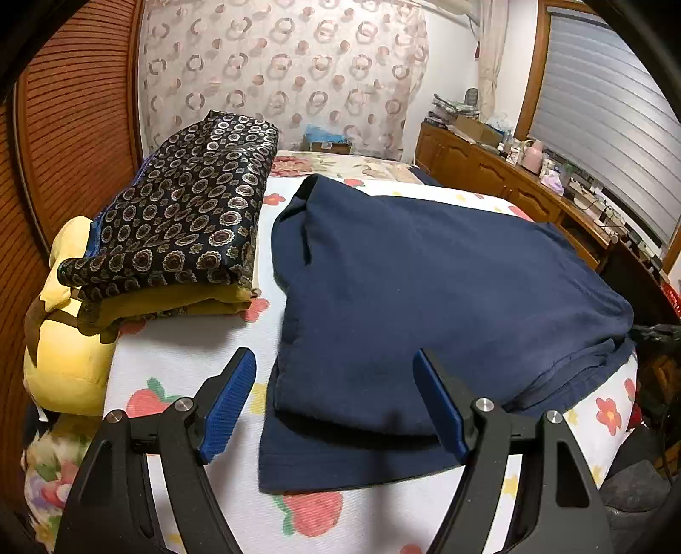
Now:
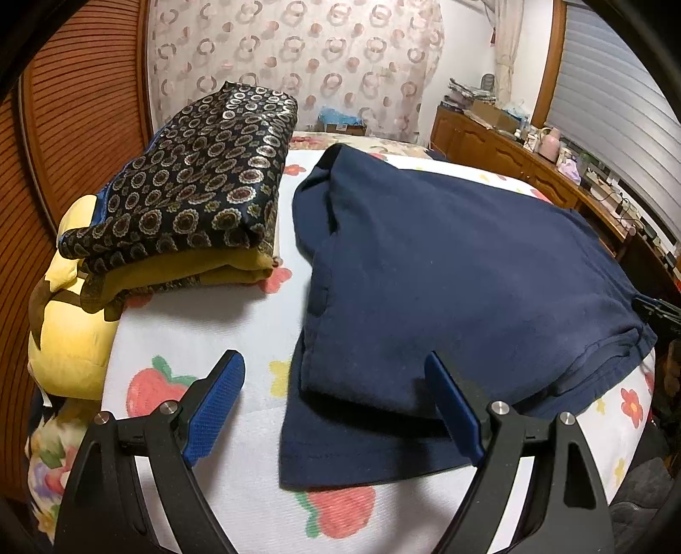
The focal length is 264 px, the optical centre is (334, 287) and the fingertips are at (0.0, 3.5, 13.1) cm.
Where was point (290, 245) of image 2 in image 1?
[268, 276]
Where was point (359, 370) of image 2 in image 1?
[324, 392]
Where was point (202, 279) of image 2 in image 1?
[189, 310]
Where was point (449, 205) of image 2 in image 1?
[422, 230]
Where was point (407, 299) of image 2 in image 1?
[373, 328]
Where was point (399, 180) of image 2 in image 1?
[373, 208]
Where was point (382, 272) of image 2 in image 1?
[352, 301]
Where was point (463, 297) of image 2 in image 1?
[428, 323]
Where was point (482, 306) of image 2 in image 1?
[447, 331]
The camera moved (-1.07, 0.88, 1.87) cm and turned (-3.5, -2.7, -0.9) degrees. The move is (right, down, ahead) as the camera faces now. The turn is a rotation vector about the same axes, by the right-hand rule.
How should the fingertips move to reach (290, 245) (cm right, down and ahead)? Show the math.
In image 1: (268, 276)
Lens distortion: small
With the camera's turn undone = (268, 276) rotated by (3.5, 2.7, 0.9) degrees = (281, 259)
Shift in y = 259 - 245 = 14 px
Pixels from centre = 259 - 287 = -28 px
Depth = (focal length × move down - pixels from centre × move ahead) / shift = (264 × 0.88 - (-28) × 1.87) / 14 = (232.32 - (-52.36)) / 14 = 284.68 / 14 = 20.3 cm
Right of the camera = (x - centre x) × depth / focal length = (290 - 334) × 20.3 / 264 = -3.4 cm
Down from the camera = (y - centre y) × depth / focal length = (245 - 287) × 20.3 / 264 = -3.2 cm
Offset = (right, down, depth) - fingertips = (-3.4, -3.2, 20.3) - (0.0, 3.5, 13.1) = (-3.4, -6.7, 7.2) cm
Between the fingers? no
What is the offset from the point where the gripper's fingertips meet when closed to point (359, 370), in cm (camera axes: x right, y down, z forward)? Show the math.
In image 1: (324, 392)
Lens distortion: small
With the camera's turn undone = (324, 392) rotated by (3.5, 2.7, 0.9) degrees = (335, 374)
Shift in x = 335 - 359 = -24 px
Pixels from centre = 335 - 334 = 1 px
Depth = (focal length × move right - pixels from centre × move ahead) / shift = (264 × (-1.07) - 1 × 1.87) / (-24) = (-282.48 - 1.87) / (-24) = -284.35 / (-24) = 11.8 cm
Right of the camera ≈ 1.2 cm
Down from the camera ≈ 3.9 cm
Offset = (right, down, depth) - fingertips = (1.2, 3.9, 11.8) - (0.0, 3.5, 13.1) = (1.2, 0.4, -1.3) cm
Between the fingers? yes
